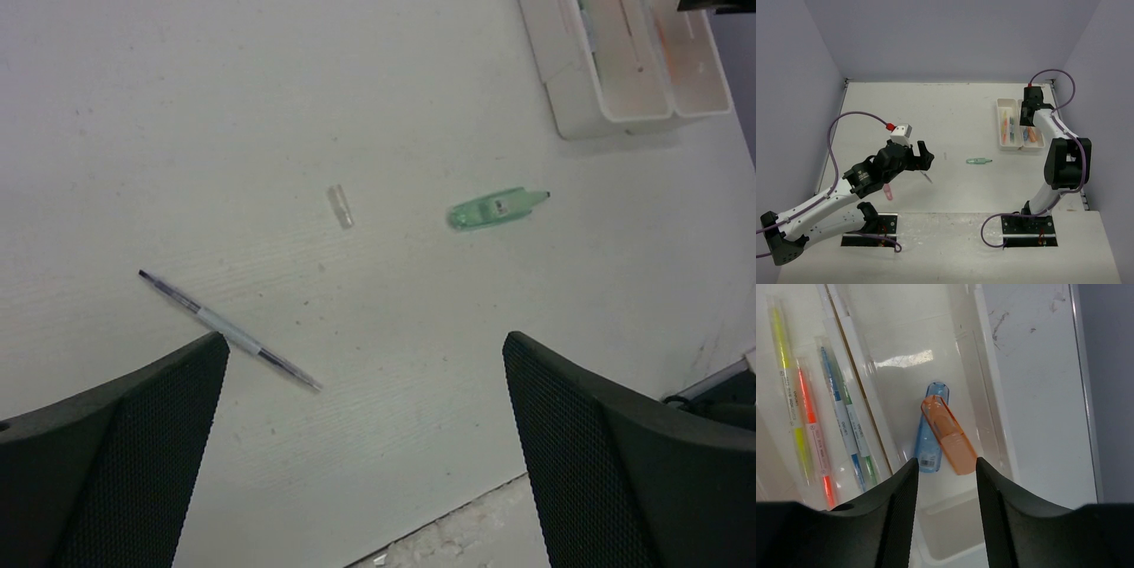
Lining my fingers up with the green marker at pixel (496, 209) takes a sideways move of 10.7 cm right.
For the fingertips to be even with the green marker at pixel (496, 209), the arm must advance 23.7 cm.
